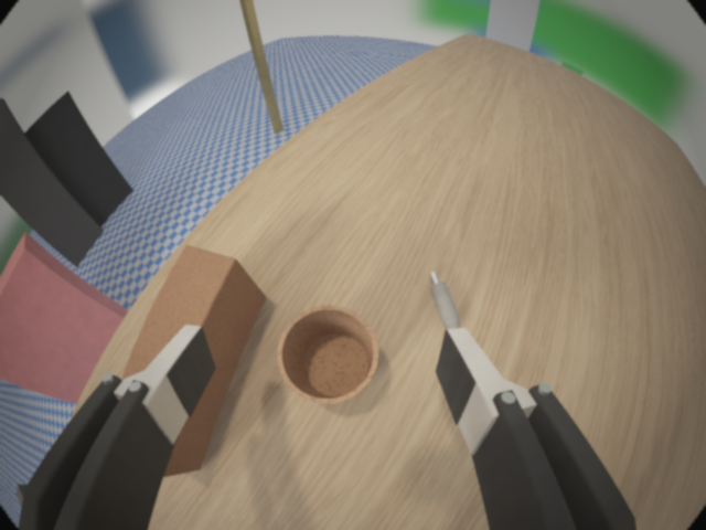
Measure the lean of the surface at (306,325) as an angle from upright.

3 deg

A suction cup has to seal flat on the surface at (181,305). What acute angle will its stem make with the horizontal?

90 deg

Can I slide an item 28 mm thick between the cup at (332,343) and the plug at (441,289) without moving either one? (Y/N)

Y

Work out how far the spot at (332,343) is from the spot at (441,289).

80 mm

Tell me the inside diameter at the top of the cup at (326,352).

47 mm

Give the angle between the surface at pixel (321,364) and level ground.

0 deg

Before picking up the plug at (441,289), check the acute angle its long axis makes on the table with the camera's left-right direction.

77 deg

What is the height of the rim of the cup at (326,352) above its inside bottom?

37 mm

